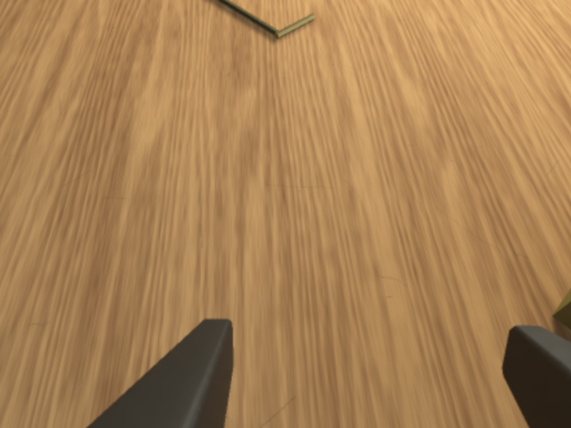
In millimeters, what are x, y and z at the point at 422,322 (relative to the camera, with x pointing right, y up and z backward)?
(48, -38, -158)

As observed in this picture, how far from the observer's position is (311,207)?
0.18 m

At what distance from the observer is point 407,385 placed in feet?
0.48

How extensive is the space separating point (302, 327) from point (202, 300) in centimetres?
3.6

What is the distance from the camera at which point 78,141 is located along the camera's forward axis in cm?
20.1

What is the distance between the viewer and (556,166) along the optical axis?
20.5cm

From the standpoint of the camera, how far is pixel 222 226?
0.583ft

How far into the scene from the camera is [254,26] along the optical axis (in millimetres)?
260

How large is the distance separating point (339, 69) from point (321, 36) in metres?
0.03

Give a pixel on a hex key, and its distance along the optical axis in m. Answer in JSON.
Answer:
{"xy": [250, 16], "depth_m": 0.260}

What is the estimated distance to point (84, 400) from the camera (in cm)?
13.9

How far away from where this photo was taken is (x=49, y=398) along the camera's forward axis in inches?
5.46

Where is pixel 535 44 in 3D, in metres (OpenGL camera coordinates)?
(0.147, 0.100, -0.261)
